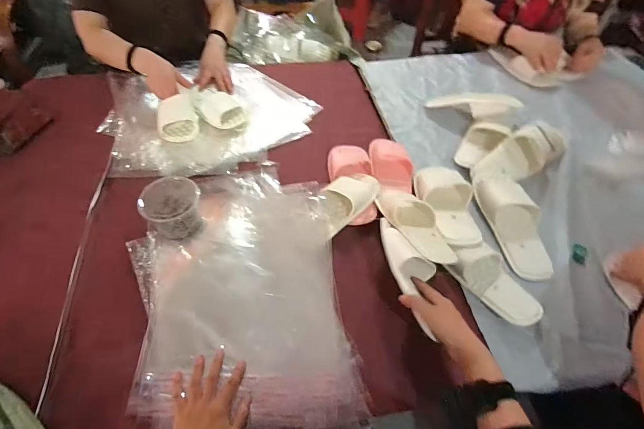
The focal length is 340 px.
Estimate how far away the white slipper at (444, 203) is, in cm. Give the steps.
Edges: (427, 167), (478, 246)
Real size parallel to the image plane ≈ 19.9 cm
Size in pixels = √((478 − 427)² + (246 − 167)²) = 94 px
Distance from the camera = focal length × real size ÷ size in pixels = 340 × 19.9 ÷ 94 = 72.0 cm
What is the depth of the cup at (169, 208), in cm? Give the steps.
Edges: (137, 208), (199, 208)
Real size parallel to the image plane ≈ 12.6 cm
Size in pixels = 199 − 137 = 62 px
Distance from the camera = focal length × real size ÷ size in pixels = 340 × 12.6 ÷ 62 = 69.1 cm
